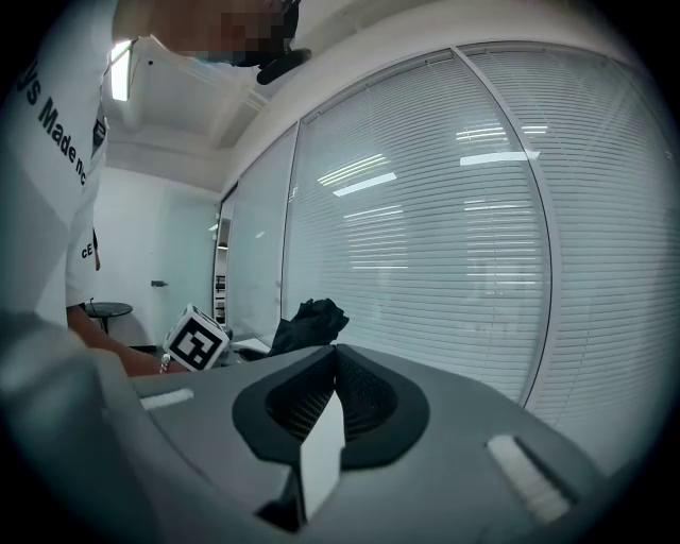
The point at (387, 300) or the point at (202, 175): which one is nearer the camera?
point at (387, 300)

How far into the scene is the point at (255, 310), counting from the camera in centimeters? No need to be exact. Leave out the unit.
108

From the camera's point of view, is the point at (301, 324) or the point at (220, 155) farther away?
point at (220, 155)

Please give distance of the point at (301, 324) from the point at (202, 175). Give it in centimeters. No need to be exact. Leave out the unit.
336

Length of the straight line joining the point at (477, 233) and the point at (454, 341) in centimeters? No need to be exact. Leave out the unit.
33

Using depth, how far is the point at (220, 155) from the point at (255, 310) in centimeters? No need to be exact. Leave out the unit.
314

Depth estimate for the point at (454, 341), please. Give it in centimeters. No need to be exact. Leave out the unit.
40

